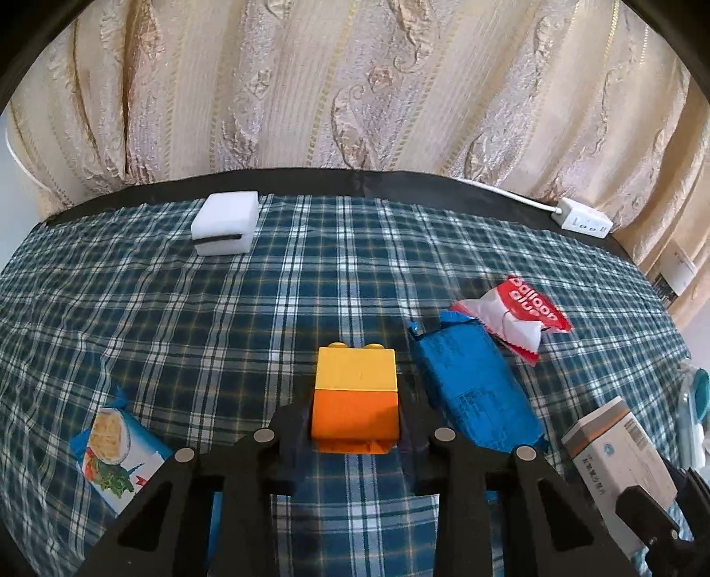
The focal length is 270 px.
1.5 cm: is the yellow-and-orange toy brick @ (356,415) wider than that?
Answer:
Yes
